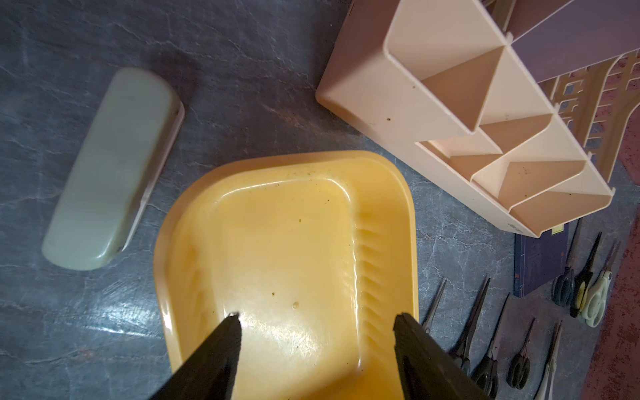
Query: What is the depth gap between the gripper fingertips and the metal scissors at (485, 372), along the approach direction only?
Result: 12.8 centimetres ahead.
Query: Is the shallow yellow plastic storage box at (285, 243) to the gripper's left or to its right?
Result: The shallow yellow plastic storage box at (285, 243)? left.
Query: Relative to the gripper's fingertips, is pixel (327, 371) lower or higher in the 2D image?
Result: Pixel (327, 371) is lower in the 2D image.
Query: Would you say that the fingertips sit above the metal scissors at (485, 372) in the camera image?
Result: Yes.
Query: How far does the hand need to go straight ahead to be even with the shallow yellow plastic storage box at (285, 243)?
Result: 9.7 centimetres.
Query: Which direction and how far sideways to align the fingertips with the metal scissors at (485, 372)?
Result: Something like 25.3 centimetres right.
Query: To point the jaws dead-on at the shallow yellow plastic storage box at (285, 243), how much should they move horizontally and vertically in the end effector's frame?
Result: It's 2.8 centimetres left and 3.4 centimetres down in the gripper's frame.
